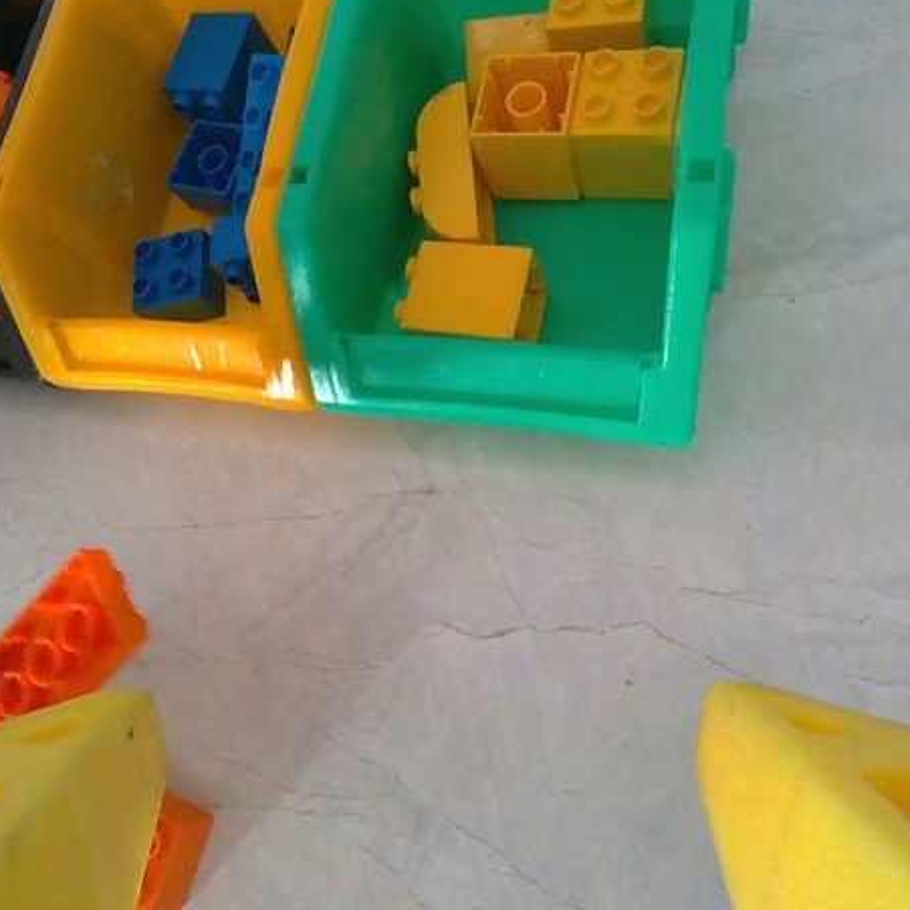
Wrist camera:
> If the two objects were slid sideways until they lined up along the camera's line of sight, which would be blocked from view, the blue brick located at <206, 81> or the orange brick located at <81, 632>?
the blue brick
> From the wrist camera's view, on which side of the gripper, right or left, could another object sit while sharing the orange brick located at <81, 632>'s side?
left
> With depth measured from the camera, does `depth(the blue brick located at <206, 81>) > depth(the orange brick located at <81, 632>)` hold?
yes
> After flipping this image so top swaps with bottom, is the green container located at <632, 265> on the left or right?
right
